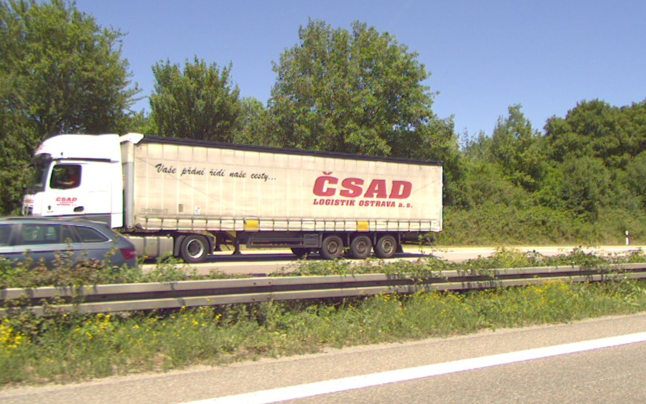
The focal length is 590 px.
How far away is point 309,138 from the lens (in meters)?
48.2

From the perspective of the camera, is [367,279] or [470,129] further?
[470,129]

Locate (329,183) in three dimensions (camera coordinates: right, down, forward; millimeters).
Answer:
(229, -686, 22739)

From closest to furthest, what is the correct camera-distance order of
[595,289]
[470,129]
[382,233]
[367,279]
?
[367,279], [595,289], [382,233], [470,129]

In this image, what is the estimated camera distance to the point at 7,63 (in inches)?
1131

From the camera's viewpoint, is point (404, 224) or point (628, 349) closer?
point (628, 349)

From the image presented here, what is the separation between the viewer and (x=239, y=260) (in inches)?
476

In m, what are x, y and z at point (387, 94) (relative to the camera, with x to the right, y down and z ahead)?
(4.15, -6.77, 39.58)

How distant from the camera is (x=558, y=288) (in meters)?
10.3

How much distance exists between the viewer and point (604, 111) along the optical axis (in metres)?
64.9

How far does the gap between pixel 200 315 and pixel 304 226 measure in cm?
1528

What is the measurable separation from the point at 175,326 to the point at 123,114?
2838 cm

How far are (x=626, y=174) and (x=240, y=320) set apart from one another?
59.2 metres

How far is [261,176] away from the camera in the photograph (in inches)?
827

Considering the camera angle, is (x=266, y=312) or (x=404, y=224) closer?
(x=266, y=312)

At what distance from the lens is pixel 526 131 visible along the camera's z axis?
49.4 m

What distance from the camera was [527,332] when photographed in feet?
26.4

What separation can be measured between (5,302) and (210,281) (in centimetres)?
229

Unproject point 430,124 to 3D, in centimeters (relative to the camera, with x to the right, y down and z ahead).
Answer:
(733, -509, 4159)

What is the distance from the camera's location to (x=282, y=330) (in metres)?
7.29

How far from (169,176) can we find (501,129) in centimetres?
4204

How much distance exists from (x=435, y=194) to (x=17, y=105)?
1989 centimetres

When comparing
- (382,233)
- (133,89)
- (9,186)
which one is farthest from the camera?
(133,89)
